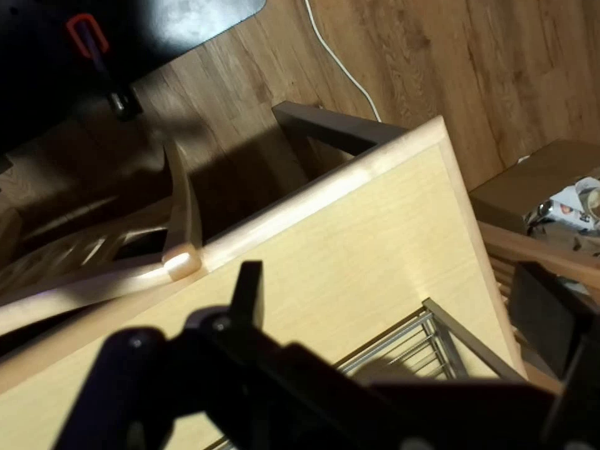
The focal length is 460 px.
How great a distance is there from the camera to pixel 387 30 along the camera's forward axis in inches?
57.92

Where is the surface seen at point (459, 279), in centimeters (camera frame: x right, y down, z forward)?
(24.3, 8.3, 70.1)

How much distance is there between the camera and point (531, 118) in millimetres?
1788

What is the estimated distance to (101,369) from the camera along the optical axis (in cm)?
9.7

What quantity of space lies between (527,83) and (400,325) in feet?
4.691

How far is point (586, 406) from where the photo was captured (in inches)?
3.08

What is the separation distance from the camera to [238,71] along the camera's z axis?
1.369 meters

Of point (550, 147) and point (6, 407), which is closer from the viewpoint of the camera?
point (6, 407)

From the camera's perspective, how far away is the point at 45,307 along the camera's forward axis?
42.9 centimetres

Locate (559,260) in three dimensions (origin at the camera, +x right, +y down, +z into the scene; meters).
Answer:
(0.410, 0.056, 0.726)

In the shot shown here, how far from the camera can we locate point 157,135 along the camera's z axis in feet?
4.468

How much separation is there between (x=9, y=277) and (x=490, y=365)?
70.5 cm

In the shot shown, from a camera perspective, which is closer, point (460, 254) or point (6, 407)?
point (6, 407)

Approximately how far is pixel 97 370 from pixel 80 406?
0.011 m

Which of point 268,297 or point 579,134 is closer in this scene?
point 268,297

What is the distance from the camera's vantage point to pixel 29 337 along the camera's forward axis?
56.2 cm

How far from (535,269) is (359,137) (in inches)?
26.11

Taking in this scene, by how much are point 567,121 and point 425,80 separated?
713mm

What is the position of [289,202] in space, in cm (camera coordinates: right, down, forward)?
(-1.4, -2.9, 58.8)

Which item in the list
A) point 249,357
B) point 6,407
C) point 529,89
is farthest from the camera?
point 529,89

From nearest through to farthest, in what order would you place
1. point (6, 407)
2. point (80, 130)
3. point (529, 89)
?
point (6, 407) → point (80, 130) → point (529, 89)

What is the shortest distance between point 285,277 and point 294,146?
0.951 metres

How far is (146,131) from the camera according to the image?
53.08 inches
